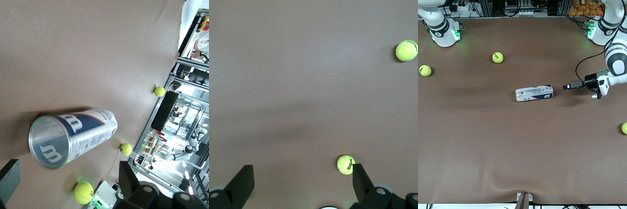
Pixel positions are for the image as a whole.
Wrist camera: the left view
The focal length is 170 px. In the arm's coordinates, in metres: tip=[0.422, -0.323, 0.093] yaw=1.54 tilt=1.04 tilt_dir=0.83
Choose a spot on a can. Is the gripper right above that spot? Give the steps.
Can: pixel (70, 137)
Spot straight below the gripper: (7, 124)
Error right in the picture ≈ 0.053 m
Error up in the picture ≈ -0.032 m
Picture right, in the arm's axes = (cos(yaw), sin(yaw)) = (cos(1.54), sin(1.54)) = (0.031, 1.000)
Picture up, in the arm's axes = (-sin(yaw), cos(yaw)) = (-1.000, 0.031)
Move = error right · picture right + error up · picture up = 0.053 · (0.031, 1.000) + (-0.032) · (-1.000, 0.031) = (0.034, 0.052) m
Target = tip + move = (0.422, -0.323) + (0.034, 0.052) = (0.456, -0.271) m
Distance to move = √(0.034² + 0.052²) = 0.062 m
Lined up (within 0.02 m)? 0.062 ≥ 0.02, so no
